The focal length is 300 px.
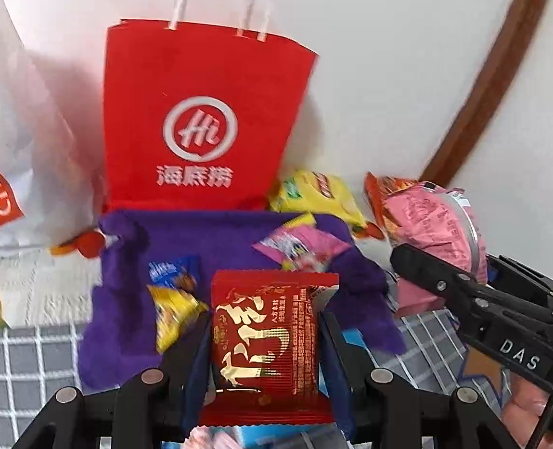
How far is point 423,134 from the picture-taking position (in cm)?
59.3

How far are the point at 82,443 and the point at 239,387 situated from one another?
5.9 centimetres

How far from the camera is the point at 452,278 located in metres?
0.129

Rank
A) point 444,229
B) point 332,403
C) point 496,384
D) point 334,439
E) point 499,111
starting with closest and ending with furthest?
point 332,403 < point 444,229 < point 334,439 < point 496,384 < point 499,111

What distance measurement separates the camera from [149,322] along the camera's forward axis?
0.942 feet

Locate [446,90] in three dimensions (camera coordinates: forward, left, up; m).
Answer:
(0.514, -0.365, 0.292)

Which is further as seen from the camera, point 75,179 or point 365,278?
point 365,278

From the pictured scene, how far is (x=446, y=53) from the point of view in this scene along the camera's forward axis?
442 mm

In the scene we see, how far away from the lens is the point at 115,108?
26.3 centimetres

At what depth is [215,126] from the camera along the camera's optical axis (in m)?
0.327

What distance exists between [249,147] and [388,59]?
30.7 centimetres

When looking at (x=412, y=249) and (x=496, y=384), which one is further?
(x=496, y=384)

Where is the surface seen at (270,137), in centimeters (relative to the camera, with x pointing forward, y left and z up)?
(35.8, 0.7, 10.8)

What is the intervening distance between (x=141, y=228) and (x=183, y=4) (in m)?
0.303

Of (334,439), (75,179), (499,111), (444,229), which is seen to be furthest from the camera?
(499,111)

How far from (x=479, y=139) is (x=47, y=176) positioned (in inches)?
31.63

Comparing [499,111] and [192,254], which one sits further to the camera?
[499,111]

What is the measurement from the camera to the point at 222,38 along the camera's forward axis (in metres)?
0.254

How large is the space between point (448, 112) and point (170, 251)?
2.092ft

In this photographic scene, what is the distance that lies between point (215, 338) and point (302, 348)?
0.032 meters

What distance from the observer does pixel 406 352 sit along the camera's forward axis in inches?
14.05

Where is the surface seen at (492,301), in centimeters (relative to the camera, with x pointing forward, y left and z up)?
(10.8, -10.1, -3.3)

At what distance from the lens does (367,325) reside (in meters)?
0.336
